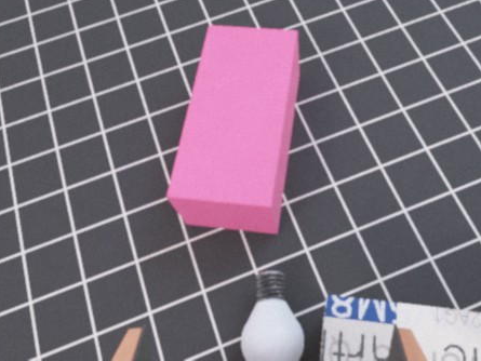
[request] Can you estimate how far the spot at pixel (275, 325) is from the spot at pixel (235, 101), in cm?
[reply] 9.7
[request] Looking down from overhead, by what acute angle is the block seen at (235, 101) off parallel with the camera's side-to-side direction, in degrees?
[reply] 81
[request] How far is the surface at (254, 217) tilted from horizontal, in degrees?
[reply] 90
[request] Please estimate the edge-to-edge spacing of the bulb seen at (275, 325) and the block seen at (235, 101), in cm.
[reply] 2.1
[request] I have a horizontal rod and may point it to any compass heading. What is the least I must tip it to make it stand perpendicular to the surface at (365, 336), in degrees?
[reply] 90
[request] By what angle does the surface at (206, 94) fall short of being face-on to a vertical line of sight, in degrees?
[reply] 0
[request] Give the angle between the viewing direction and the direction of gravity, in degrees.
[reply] 25
